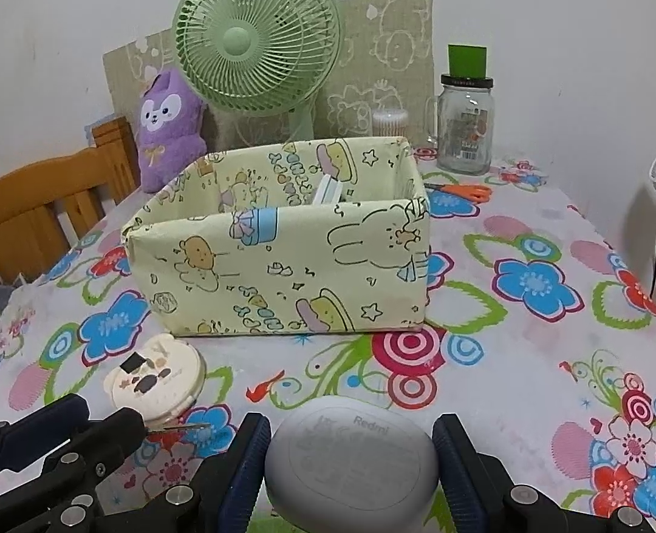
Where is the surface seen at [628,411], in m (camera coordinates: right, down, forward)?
(0.189, 0.083, 0.165)

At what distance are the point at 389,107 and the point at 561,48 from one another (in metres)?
0.334

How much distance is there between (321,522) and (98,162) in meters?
0.779

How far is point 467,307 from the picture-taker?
264mm

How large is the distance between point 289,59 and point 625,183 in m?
0.675

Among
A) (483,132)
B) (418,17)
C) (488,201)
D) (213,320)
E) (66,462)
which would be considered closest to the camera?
(66,462)

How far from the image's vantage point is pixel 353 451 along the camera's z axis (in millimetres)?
95

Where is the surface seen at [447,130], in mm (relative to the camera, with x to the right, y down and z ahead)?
(160, -192, 476)

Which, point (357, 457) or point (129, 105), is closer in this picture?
point (357, 457)

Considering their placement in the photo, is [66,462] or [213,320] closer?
[66,462]

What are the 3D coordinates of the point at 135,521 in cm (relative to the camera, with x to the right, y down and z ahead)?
(-4.4, 5.3, 5.9)

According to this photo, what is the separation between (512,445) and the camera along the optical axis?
167mm

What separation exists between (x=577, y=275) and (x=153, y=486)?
366 mm

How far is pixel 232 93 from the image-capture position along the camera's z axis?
41.4 cm

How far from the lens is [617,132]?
1.735ft

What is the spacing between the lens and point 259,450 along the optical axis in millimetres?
97

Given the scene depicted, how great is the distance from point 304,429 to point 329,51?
40.4 cm

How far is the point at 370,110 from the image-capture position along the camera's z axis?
0.599 metres

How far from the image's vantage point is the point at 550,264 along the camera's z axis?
0.983ft

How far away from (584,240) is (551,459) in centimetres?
27.2

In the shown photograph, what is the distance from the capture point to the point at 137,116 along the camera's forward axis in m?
0.625

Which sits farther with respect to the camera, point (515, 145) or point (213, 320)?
point (515, 145)

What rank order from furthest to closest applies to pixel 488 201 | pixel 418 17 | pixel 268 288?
1. pixel 418 17
2. pixel 488 201
3. pixel 268 288
